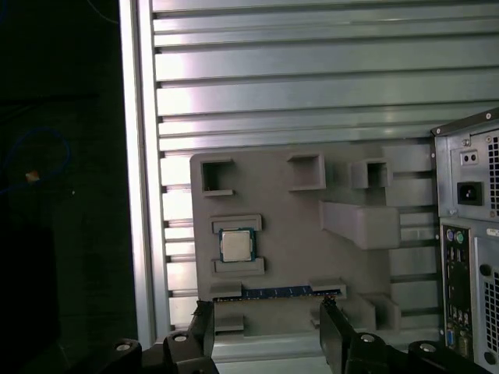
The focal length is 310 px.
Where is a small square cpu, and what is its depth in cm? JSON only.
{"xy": [236, 241], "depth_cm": 33.2}
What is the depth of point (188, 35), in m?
0.351
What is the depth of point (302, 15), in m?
0.353
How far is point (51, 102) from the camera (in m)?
1.156
